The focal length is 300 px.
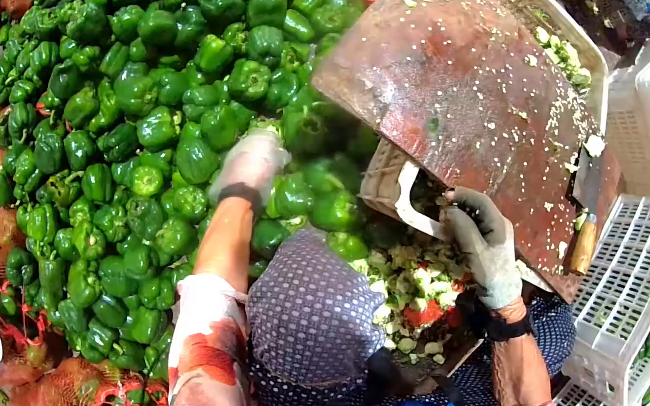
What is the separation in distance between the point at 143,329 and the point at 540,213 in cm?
73.3

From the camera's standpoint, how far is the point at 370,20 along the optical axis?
298mm

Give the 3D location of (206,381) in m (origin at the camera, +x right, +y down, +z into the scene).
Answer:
(-0.100, 0.145, 0.202)

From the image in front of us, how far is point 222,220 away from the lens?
348mm

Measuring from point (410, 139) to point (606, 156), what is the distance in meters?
0.415

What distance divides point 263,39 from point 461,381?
678 mm

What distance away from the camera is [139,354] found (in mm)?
518

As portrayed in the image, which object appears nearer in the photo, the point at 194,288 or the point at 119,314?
the point at 194,288

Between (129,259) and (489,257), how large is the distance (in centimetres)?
56.9

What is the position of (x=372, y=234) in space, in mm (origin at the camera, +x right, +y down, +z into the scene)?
(93, 61, 586)

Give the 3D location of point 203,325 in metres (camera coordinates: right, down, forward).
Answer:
(-0.116, 0.113, 0.250)

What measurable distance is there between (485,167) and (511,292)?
151 millimetres

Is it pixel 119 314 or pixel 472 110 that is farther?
pixel 119 314

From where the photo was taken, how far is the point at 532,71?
32.8cm

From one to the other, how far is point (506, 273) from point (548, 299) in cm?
28.0

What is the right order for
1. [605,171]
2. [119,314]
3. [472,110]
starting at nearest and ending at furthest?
[472,110]
[605,171]
[119,314]

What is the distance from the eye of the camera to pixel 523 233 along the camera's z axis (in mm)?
339

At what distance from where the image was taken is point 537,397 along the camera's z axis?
0.237 m

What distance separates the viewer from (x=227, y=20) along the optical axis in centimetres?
47.1

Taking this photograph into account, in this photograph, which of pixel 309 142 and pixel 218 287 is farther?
pixel 309 142

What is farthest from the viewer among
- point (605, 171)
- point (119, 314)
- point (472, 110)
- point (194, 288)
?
point (119, 314)

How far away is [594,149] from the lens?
326mm

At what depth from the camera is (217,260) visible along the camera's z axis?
30.9cm
